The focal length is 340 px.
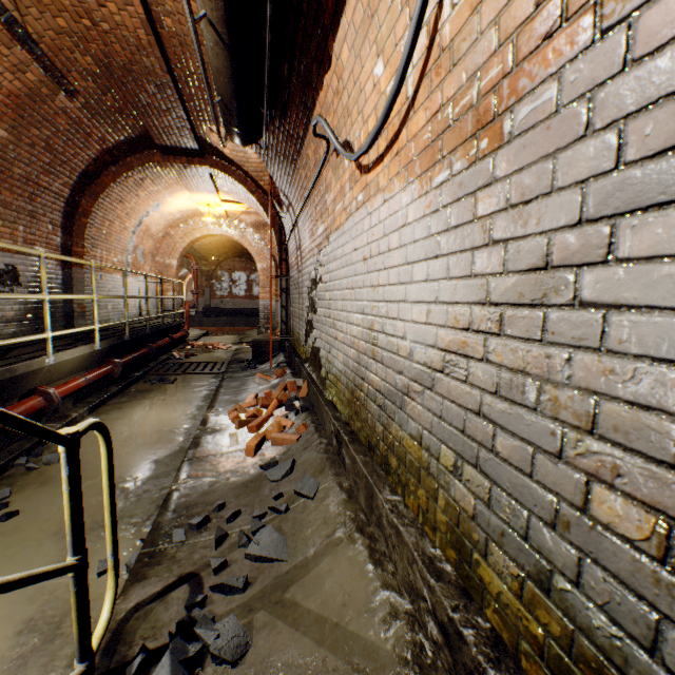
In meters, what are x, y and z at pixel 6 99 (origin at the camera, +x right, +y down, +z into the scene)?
(-4.29, -3.09, 4.38)

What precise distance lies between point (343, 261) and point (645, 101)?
91.4 inches

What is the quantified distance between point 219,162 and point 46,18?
12.7 feet

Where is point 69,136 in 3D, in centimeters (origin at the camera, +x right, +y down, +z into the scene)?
(-445, -333, 560)

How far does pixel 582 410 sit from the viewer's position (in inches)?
30.1

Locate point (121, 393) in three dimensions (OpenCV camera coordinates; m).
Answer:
(-3.82, 1.00, 5.98)

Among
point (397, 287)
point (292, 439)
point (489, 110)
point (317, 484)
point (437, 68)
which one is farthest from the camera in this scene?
point (292, 439)

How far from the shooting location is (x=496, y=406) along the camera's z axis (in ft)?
3.43

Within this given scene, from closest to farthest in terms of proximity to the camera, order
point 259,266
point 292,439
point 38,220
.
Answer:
point 292,439, point 38,220, point 259,266

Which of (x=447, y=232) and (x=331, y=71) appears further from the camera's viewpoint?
(x=331, y=71)

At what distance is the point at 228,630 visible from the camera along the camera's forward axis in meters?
1.52

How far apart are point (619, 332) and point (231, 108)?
3.84 meters

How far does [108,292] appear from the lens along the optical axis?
8852 mm

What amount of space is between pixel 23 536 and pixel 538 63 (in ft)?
12.5

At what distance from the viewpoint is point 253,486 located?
2762 mm

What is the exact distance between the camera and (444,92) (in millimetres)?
1263

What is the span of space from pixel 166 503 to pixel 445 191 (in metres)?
2.89

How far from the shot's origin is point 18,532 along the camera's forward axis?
247cm

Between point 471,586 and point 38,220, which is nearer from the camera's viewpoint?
point 471,586

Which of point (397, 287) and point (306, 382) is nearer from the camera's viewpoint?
point (397, 287)

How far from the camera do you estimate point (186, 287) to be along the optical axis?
4534 cm

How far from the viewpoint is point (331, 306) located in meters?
3.40

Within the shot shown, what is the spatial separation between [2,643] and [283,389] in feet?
11.0
